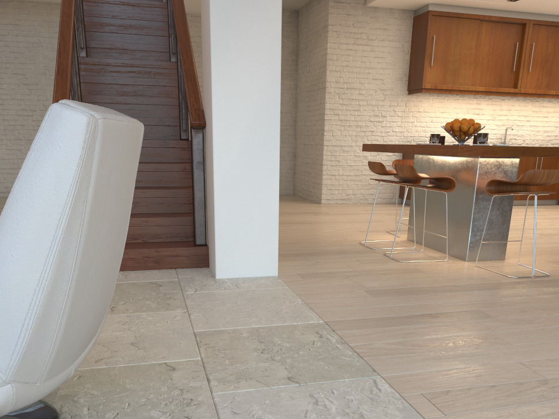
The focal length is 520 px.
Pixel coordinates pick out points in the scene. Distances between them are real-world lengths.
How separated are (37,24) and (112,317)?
714cm

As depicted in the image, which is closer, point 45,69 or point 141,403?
point 141,403

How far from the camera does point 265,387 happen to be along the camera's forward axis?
1.93 meters

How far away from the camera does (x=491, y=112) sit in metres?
8.82

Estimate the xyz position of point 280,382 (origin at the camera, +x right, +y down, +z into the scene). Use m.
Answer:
(0.00, 0.68, 1.97)

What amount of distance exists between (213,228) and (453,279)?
1738 millimetres

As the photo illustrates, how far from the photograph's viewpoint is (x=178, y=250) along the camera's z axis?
384 centimetres

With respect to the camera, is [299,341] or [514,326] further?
[514,326]

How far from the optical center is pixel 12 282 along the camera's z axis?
1154mm

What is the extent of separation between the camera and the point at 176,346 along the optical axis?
2324 millimetres

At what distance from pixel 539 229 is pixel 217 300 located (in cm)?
452

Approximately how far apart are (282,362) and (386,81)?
6840 mm

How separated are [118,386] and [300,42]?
815 cm

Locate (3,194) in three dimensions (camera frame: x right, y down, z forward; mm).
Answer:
(-4447, -232, 8524)

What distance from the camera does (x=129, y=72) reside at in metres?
5.51

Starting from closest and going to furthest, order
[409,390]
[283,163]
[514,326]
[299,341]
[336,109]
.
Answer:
1. [409,390]
2. [299,341]
3. [514,326]
4. [336,109]
5. [283,163]

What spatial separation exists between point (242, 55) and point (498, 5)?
19.2 feet

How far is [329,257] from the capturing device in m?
4.34

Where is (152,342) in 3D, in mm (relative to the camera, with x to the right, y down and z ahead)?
(-599, 623, 2370)

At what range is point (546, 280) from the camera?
12.0 feet

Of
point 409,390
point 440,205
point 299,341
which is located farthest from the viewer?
point 440,205

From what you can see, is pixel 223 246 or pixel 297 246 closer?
pixel 223 246

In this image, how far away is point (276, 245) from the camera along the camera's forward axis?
3.66m
